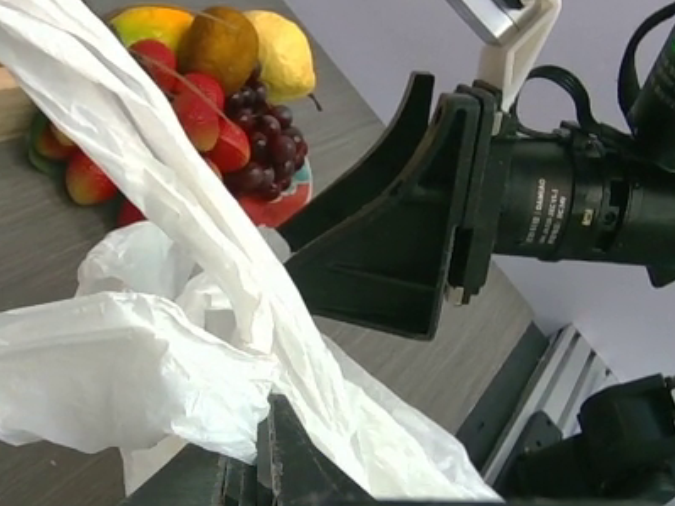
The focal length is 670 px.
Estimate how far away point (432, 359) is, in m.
0.602
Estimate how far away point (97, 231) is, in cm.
44.6
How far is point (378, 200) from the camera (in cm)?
27.1
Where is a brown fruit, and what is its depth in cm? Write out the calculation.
Position in the image: (219, 46)
Endpoints: (188, 31), (254, 63)
Apparent size = √((254 − 188)² + (63 − 31)²) = 73 px
True size ≈ 5.2 cm
Depth = focal length × true size / apparent size = 670 × 5.2 / 73 = 47.7 cm
